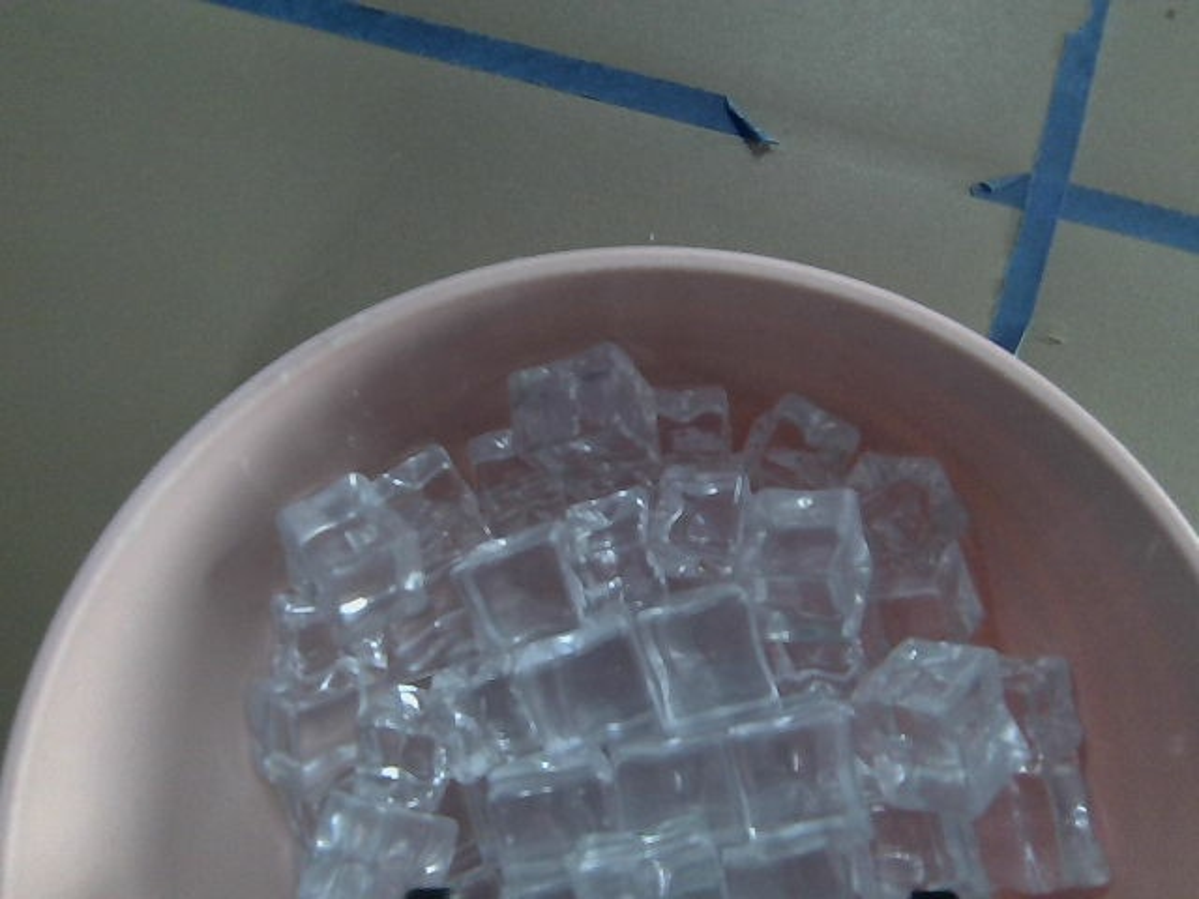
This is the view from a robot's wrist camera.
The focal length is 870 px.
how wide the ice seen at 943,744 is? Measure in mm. about 27 millimetres
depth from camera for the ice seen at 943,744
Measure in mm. about 155 millimetres
